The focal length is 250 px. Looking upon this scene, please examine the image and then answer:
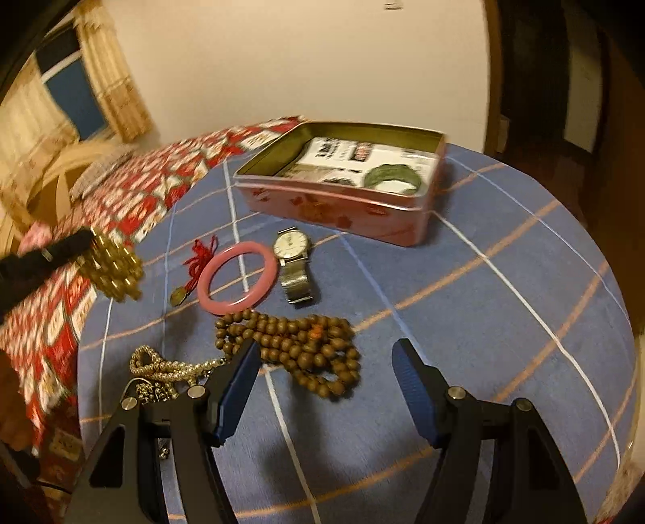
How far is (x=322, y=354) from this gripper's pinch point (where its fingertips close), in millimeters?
9

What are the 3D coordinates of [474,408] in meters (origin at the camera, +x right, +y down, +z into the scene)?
(0.049, 0.043, 0.062)

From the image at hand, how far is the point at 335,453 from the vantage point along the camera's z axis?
11.0cm

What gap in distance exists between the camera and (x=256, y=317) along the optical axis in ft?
0.508

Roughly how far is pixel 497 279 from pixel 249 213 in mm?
255

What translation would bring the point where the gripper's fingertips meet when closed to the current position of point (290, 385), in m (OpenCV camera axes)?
(-0.022, 0.029, 0.012)

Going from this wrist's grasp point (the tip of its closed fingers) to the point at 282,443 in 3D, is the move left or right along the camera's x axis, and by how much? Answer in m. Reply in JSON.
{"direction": "left", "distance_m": 0.026}

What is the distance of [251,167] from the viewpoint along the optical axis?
257 mm

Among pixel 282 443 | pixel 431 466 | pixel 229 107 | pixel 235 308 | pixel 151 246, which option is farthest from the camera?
pixel 229 107

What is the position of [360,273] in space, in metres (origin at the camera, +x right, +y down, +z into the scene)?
(0.027, -0.003, 0.184)

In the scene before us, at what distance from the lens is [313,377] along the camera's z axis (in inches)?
5.14

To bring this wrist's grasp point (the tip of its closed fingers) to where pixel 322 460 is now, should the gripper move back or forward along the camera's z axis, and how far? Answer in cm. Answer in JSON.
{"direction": "back", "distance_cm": 2.1}

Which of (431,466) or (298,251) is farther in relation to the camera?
(298,251)

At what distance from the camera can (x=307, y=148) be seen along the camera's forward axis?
1.052 feet

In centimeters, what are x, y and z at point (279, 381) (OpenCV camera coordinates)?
(-2.8, 6.5, 14.4)

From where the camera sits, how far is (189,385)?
15.0cm

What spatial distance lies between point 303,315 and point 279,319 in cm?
2.5

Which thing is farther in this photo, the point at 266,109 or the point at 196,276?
the point at 266,109

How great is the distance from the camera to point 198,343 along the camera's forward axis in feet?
0.567

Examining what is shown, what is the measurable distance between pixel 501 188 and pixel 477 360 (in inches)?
7.76

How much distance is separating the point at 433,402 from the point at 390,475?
0.069m

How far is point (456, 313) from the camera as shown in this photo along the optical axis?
0.147 meters

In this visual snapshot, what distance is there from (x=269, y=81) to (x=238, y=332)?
5.539ft

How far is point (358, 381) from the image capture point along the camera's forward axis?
5.31 inches

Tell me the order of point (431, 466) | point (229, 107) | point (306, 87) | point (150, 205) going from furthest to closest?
point (229, 107)
point (306, 87)
point (150, 205)
point (431, 466)

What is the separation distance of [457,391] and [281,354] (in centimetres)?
9.9

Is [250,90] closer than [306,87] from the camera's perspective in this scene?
No
